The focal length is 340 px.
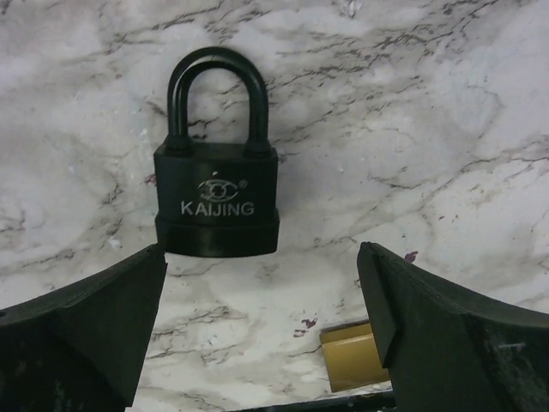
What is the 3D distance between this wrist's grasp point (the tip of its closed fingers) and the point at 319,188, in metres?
0.05

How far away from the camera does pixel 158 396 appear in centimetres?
25.4

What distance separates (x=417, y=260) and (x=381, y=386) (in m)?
0.13

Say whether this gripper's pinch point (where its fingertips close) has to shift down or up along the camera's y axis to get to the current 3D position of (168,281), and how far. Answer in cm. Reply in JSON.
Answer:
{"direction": "down", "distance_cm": 2.3}

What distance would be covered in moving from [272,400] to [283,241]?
0.16m

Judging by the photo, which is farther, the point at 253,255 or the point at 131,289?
the point at 253,255

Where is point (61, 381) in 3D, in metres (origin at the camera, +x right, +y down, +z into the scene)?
(-0.050, 0.040, 0.078)

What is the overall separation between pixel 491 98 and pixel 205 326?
207 millimetres

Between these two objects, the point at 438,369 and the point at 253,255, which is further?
the point at 253,255

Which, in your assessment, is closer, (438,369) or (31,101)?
(438,369)

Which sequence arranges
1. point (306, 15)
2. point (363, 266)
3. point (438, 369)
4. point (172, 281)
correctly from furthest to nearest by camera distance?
point (172, 281), point (363, 266), point (306, 15), point (438, 369)

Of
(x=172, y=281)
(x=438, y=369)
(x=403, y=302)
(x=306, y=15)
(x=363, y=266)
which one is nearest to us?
(x=438, y=369)

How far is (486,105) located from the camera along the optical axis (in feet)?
0.52

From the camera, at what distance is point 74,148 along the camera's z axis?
0.15 m

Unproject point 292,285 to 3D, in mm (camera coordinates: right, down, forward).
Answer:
(10, 47, 207)

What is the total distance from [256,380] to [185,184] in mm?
182

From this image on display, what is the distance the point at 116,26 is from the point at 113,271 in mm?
96

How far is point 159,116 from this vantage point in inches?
5.90

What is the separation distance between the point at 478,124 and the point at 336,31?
3.35 inches

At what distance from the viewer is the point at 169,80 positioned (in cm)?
14.3

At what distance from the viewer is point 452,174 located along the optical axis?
0.581 feet

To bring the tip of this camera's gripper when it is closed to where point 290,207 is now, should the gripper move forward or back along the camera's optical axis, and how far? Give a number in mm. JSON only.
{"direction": "forward", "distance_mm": 30}

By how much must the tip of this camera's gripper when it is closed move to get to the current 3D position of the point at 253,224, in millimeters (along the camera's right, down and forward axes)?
(-5, -12, 0)

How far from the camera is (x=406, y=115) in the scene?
159 millimetres

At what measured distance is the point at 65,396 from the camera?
0.08m

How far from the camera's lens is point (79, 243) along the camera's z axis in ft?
0.59

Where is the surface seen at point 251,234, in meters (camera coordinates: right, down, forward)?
(-0.011, 0.012, 0.150)
